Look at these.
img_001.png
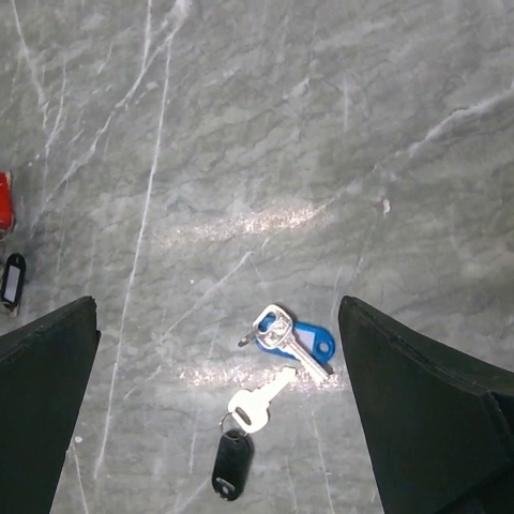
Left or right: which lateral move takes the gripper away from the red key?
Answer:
right
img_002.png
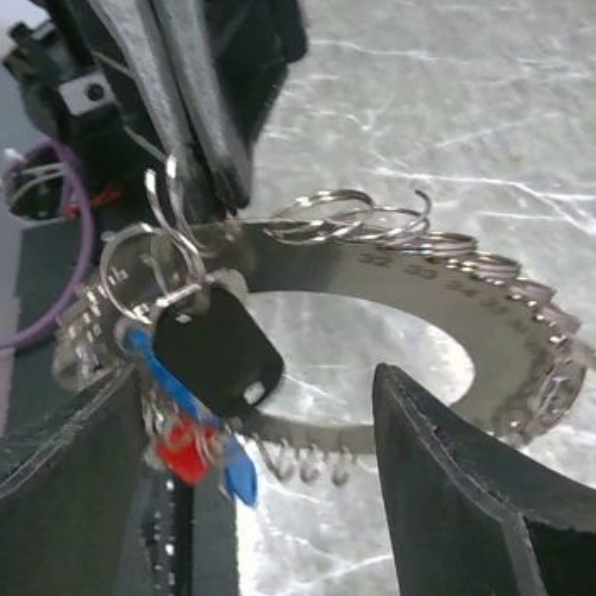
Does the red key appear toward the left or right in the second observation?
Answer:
left
